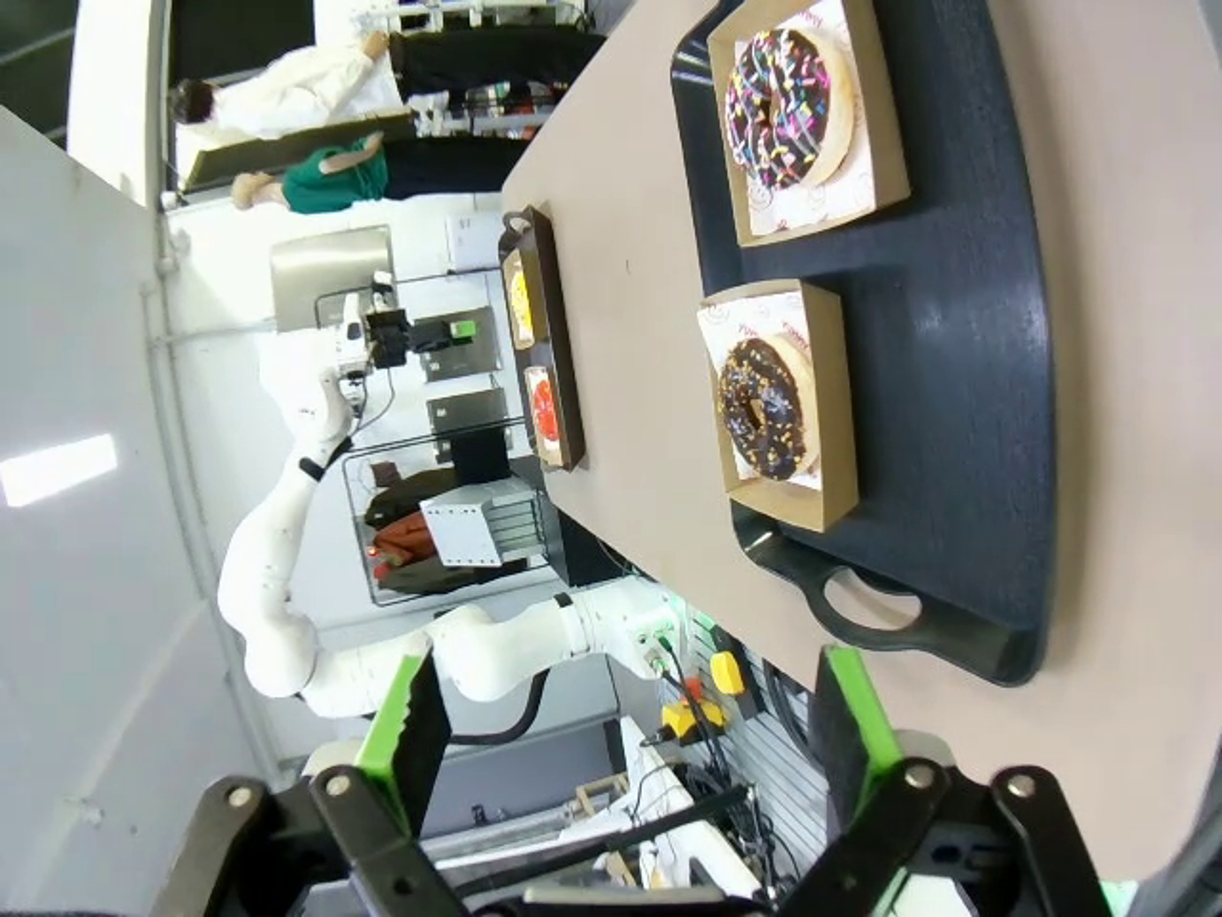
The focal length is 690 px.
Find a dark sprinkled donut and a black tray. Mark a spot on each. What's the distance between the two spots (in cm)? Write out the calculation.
Dark sprinkled donut: pixel (757, 390), depth ~ 43.4 cm
Black tray: pixel (936, 277), depth ~ 30.4 cm
Gap across the image ~ 7.9 cm
Depth gap = 43.4 - 30.4 = 13.0 cm
Straight-line distance = sqrt(gap across the image**2 + depth gap**2) = sqrt(7.9**2 + 13.0**2) = 15.2 cm
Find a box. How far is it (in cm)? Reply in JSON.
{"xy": [808, 507], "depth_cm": 41.4}
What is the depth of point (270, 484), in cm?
391.0
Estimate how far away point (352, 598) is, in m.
4.169
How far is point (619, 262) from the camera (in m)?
0.712
